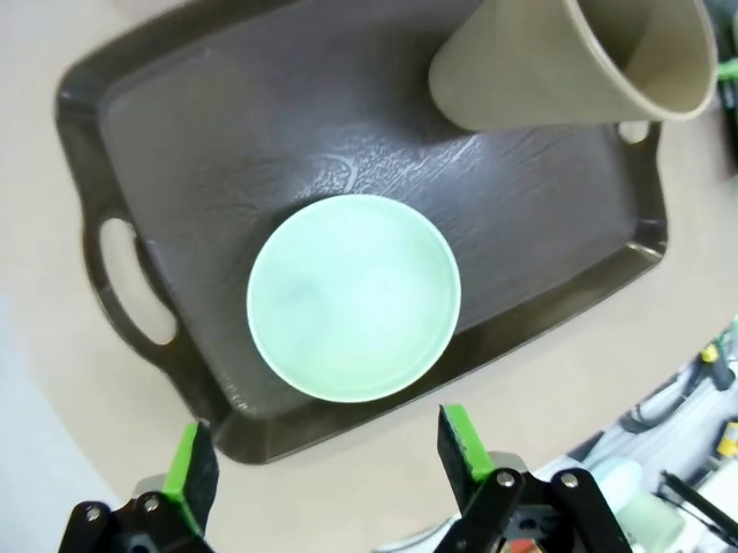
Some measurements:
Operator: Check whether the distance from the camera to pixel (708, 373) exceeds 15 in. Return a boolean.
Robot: True
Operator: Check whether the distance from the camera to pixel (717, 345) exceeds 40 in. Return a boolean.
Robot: False
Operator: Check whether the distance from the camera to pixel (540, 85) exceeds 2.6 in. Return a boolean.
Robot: True
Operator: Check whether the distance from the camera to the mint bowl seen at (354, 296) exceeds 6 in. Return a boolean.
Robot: True
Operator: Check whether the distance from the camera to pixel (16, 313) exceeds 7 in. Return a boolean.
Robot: True
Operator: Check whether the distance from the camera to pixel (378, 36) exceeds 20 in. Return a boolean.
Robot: False
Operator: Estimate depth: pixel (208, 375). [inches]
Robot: 10.4
